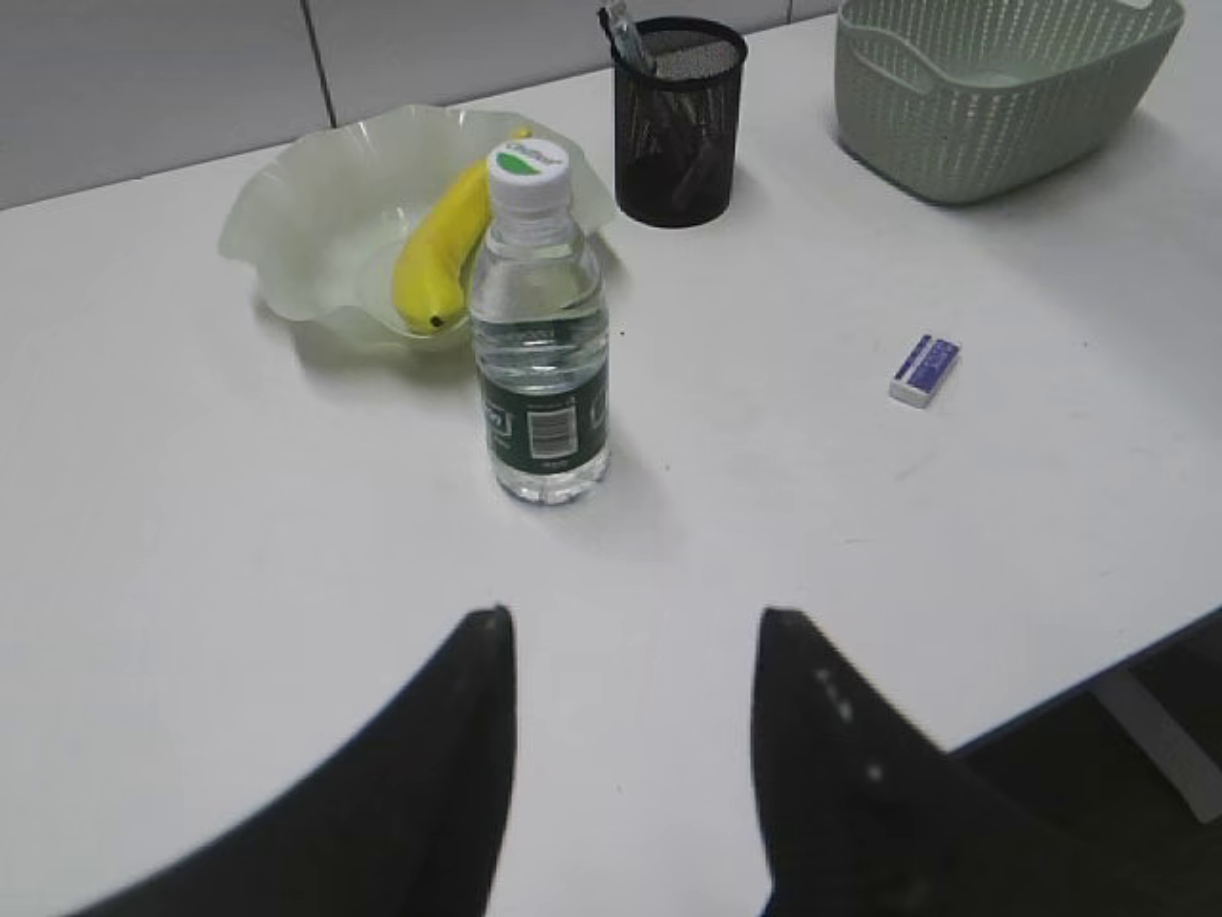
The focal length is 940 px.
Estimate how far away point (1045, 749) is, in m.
0.96
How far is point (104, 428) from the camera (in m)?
0.48
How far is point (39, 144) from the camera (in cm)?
61.0
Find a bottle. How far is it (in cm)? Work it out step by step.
Position in the image: (545, 363)
Endpoints: (472, 328), (607, 316)
Apparent size = √((607 - 472)² + (328 - 316)²) = 136 px
Physical size ≈ 5.4 cm
Distance = focal length · physical size / apparent size = 940 · 5.4 / 136 = 37.3 cm
